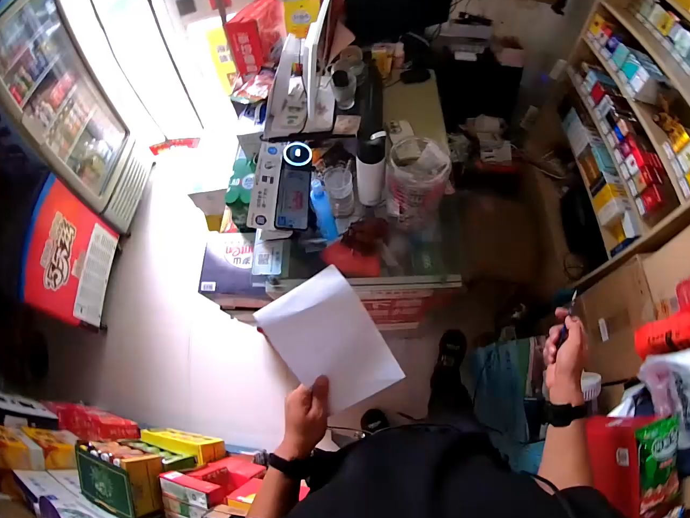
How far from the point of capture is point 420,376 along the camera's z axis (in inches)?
58.36

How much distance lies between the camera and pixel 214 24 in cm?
133.6

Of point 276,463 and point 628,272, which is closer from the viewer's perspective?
point 276,463

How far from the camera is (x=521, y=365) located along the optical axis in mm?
968

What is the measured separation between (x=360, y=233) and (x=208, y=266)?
2.104ft

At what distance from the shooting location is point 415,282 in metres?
0.842

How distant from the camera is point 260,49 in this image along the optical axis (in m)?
1.132

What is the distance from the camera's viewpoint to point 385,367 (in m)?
0.488

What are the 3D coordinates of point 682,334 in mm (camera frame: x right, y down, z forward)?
(692, 184, 405)

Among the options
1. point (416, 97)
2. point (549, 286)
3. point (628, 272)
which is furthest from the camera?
point (549, 286)

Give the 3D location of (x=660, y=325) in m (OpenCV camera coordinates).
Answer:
(0.699, 0.172, 0.480)

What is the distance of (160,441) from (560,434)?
1.385 m

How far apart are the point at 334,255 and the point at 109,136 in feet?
6.867

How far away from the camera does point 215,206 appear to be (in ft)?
4.796

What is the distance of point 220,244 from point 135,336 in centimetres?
136.3

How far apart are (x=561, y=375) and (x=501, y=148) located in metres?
1.507

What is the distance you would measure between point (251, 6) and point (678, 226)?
1.652m

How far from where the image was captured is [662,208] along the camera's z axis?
1.973 ft

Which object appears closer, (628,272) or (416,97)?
(628,272)

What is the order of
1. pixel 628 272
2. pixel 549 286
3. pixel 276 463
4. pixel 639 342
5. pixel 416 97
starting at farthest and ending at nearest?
pixel 549 286 > pixel 416 97 > pixel 628 272 > pixel 639 342 > pixel 276 463

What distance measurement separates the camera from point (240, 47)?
44.94 inches

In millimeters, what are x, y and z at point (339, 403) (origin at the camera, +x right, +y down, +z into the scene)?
(-17, 228, 489)
